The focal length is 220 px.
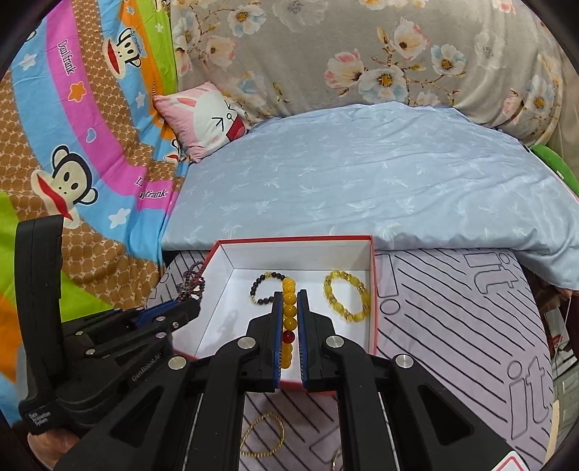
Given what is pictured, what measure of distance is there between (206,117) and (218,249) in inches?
27.41

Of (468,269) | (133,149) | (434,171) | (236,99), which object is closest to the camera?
(468,269)

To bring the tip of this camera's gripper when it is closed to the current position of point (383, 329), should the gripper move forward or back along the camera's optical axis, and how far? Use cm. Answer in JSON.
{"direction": "forward", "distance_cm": 10.7}

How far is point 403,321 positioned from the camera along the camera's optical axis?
236 millimetres

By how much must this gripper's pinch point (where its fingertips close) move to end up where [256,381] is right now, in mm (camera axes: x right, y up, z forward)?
(-12, -7, -69)

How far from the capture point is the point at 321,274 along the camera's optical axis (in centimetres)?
32.0

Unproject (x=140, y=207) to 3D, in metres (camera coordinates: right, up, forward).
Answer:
(-0.393, 0.096, 0.488)

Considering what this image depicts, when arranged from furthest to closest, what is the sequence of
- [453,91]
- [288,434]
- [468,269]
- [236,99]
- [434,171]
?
1. [236,99]
2. [453,91]
3. [434,171]
4. [468,269]
5. [288,434]

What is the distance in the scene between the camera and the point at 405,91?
28.12 inches

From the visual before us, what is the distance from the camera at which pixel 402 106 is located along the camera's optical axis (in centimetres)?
74.6

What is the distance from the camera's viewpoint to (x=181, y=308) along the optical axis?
0.163 metres

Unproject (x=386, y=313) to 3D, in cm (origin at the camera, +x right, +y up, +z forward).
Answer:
(11.8, -8.6, 24.9)

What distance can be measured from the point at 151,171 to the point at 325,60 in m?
0.790

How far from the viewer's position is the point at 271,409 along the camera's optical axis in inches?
7.67

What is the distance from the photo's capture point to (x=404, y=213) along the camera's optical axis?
321 mm

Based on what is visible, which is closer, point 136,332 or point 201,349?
point 136,332

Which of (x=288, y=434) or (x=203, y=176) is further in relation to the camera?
(x=203, y=176)

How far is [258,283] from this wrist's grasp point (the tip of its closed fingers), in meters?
0.212

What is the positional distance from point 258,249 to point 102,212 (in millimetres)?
426

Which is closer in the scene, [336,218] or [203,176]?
[336,218]

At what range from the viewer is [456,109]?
0.656m

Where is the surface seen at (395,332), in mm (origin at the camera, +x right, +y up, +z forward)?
(123, -103, 229)

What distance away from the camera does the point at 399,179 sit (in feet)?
1.322

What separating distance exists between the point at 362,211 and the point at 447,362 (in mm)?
258

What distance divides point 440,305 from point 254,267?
0.282m

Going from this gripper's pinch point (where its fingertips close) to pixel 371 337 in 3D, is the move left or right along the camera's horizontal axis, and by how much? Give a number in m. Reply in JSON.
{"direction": "right", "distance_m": 0.077}

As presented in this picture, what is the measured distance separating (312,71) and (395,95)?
0.377 meters
